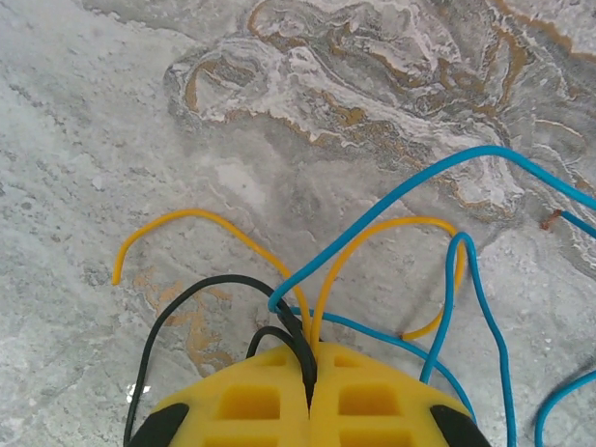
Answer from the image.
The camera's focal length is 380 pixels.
<question>The spot at pixel <559, 417> — depth in cm?</question>
<answer>approximately 10.6 cm</answer>
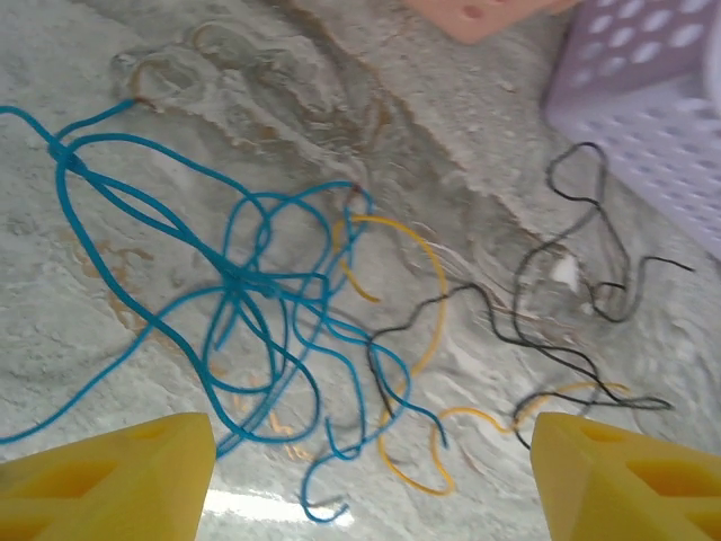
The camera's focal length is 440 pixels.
<question>The spot at pixel <133, 325> — depth in cm?</question>
<answer>approximately 15.0 cm</answer>
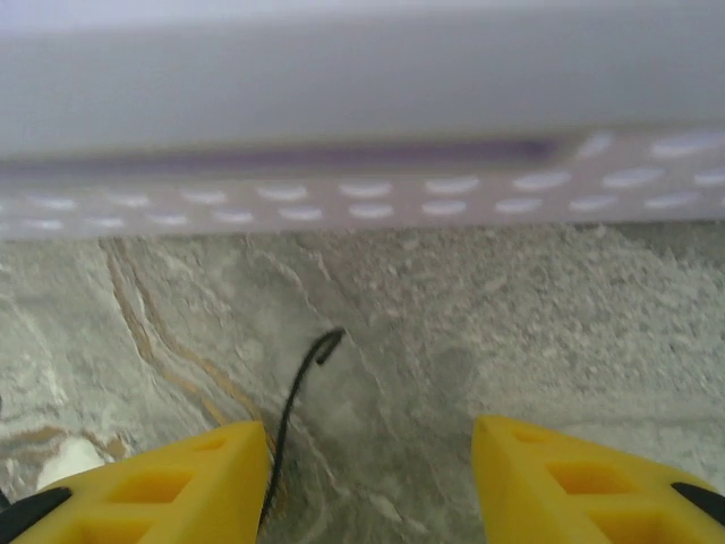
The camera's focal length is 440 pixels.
<question>The spot at pixel <386, 183> — depth in cm?</question>
<answer>approximately 7.0 cm</answer>
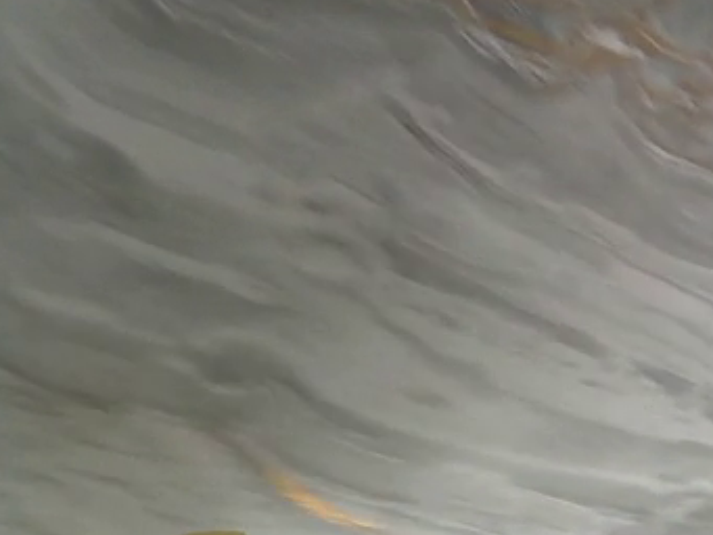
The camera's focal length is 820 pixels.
<question>The spot at pixel <431, 460> — depth in cm?</question>
<answer>approximately 13.0 cm</answer>
